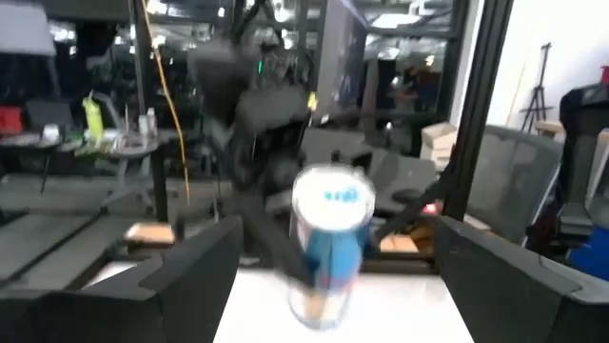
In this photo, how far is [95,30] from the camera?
2813 millimetres

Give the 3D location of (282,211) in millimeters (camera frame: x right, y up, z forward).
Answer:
(-18, -27, 223)

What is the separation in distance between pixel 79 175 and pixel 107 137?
63.43 inches

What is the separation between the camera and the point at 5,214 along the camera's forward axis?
242.3cm

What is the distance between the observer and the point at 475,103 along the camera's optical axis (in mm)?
549

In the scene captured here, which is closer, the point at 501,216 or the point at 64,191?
the point at 501,216

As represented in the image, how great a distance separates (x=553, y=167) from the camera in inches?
35.51

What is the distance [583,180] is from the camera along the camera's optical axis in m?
0.589

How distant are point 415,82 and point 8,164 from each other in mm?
4230

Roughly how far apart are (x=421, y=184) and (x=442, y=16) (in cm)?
272.8

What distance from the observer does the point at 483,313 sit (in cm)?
8.0

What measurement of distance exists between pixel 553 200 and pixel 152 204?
2840 mm

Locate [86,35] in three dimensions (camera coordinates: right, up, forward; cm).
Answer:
(-204.2, 128.3, 280.9)

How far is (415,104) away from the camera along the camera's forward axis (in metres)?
3.348

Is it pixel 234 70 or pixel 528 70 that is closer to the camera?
pixel 234 70

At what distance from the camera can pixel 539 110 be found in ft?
9.609

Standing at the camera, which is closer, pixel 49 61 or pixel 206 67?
pixel 206 67

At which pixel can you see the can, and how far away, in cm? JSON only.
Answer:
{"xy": [331, 242], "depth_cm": 17.8}
